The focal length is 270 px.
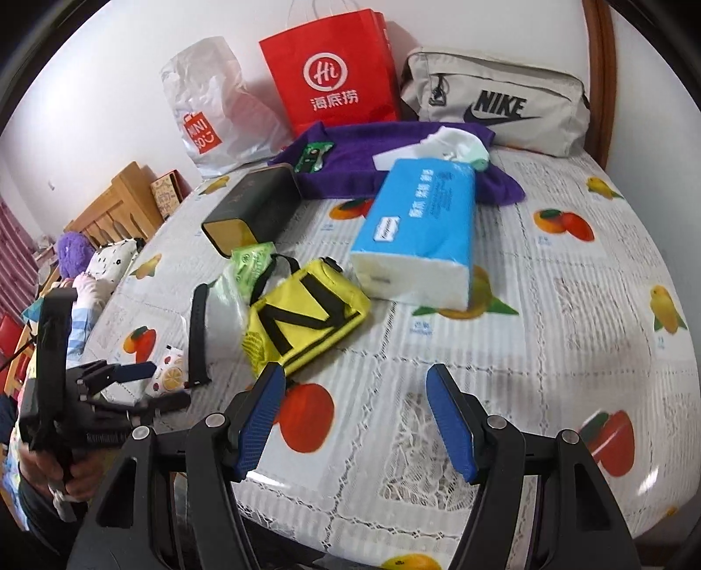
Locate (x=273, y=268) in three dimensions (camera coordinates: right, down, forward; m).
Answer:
(-0.077, -0.027, 0.240)

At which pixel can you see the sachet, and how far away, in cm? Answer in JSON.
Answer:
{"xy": [168, 373], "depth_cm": 22.6}

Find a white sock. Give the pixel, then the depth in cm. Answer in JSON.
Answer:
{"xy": [455, 145], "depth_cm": 30.0}

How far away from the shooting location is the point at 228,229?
274mm

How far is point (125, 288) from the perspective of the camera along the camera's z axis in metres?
0.356

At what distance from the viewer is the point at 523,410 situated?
14.6cm

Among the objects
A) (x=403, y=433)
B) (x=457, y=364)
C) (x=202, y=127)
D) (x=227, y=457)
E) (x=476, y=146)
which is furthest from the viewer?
(x=202, y=127)

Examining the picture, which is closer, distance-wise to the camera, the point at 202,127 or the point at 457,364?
the point at 457,364

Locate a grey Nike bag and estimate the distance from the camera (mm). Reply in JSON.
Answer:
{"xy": [495, 101], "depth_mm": 314}

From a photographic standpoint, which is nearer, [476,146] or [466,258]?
[466,258]

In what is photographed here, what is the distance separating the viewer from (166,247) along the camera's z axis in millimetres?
398

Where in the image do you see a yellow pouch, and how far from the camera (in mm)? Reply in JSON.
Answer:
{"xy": [306, 316], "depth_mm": 211}

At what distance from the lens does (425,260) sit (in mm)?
175

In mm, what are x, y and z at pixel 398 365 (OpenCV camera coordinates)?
(30, 49, 190)

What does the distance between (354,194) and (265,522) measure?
358 mm

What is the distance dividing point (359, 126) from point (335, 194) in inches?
8.35

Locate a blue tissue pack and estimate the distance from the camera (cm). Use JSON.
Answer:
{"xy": [420, 228], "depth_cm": 18.7}

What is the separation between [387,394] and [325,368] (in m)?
0.053

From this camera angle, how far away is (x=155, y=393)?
0.704 ft

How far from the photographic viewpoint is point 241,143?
46.1 centimetres

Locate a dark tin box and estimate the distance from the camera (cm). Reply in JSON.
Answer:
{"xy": [254, 210], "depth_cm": 26.9}

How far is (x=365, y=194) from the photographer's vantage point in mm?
326

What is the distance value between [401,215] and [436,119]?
0.334 m
